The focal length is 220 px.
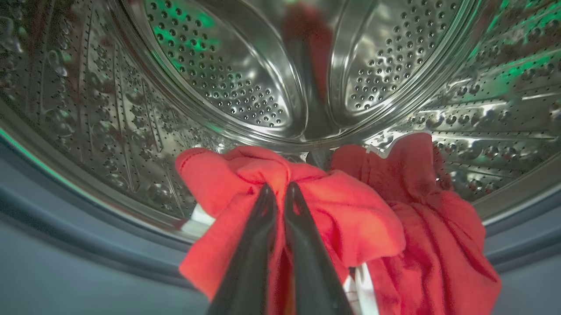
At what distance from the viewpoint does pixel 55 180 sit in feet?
0.450

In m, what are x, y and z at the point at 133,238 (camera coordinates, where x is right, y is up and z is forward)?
(-0.113, -0.067, 0.160)

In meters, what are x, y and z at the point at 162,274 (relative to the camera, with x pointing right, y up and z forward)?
(-0.089, -0.093, 0.158)

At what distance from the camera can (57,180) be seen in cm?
13.8

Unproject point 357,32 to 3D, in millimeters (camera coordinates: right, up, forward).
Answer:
(103, 159, 282)

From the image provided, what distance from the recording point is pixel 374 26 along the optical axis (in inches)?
10.87

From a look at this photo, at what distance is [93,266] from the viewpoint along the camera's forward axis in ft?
0.425

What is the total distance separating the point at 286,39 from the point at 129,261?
30.9 centimetres

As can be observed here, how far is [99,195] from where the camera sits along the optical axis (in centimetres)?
16.1

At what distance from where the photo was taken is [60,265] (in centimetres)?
11.4

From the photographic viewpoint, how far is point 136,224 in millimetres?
167

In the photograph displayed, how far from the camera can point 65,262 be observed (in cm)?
11.7

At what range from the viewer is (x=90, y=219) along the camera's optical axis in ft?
0.471
